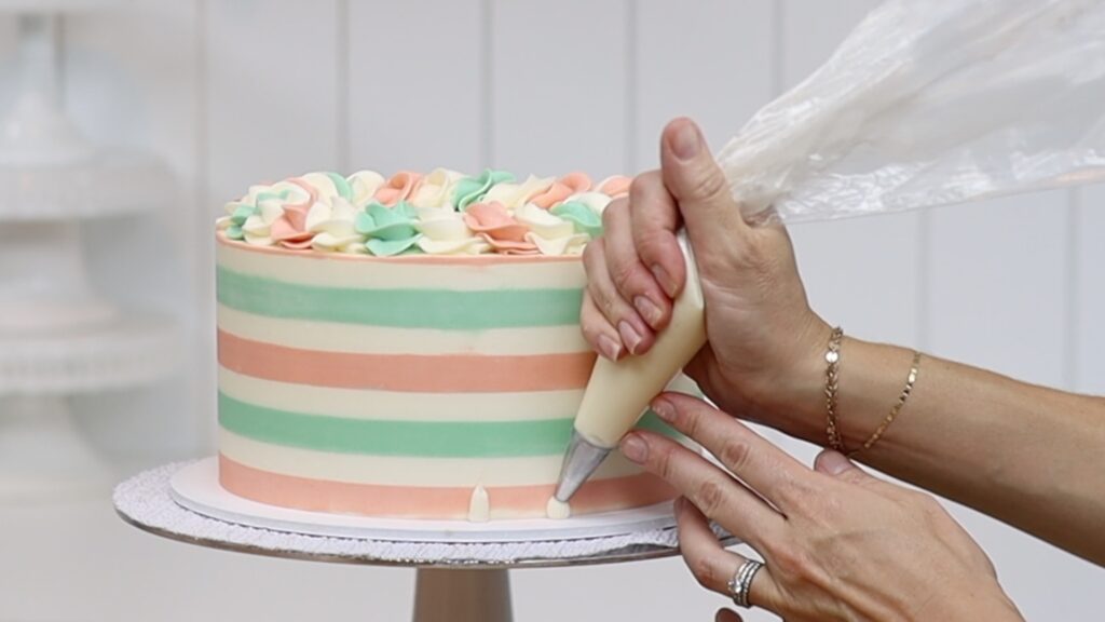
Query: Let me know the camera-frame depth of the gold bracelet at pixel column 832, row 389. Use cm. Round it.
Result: around 118 cm
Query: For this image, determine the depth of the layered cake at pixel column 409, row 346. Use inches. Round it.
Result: around 46 in
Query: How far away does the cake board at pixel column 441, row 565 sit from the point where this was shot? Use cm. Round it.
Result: around 112 cm
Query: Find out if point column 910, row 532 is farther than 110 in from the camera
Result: no
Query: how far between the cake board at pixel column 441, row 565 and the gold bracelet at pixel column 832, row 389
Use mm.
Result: around 183 mm
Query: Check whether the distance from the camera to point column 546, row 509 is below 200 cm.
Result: yes
